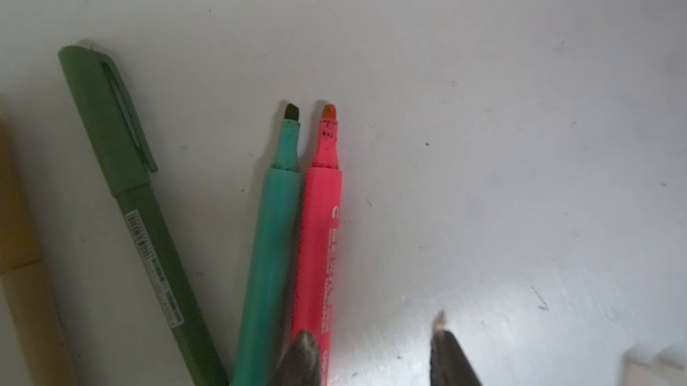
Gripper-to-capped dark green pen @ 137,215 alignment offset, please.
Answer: left: 8.8 cm, up: 0.5 cm
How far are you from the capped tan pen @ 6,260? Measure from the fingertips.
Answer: 13.3 cm
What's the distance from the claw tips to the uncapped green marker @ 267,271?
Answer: 6.0 cm
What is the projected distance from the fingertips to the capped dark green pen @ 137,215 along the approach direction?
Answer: 4.7 cm
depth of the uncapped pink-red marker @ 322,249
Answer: 14.1 cm
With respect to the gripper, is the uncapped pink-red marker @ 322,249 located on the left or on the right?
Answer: left
